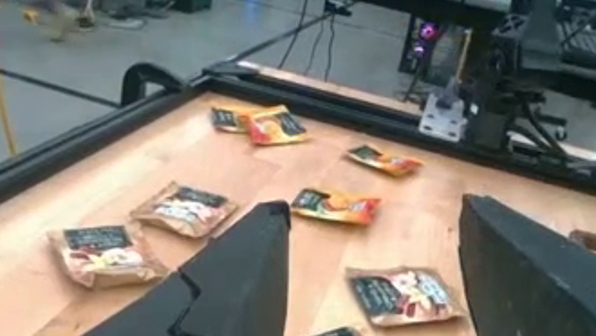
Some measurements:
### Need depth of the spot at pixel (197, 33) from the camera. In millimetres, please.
4379

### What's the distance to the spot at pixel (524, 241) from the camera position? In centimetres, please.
8.3

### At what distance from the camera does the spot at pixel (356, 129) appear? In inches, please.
28.6

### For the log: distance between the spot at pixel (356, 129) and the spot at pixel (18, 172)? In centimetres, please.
39.4

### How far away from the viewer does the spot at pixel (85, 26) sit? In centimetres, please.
408.1

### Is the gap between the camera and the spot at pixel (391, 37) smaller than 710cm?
yes

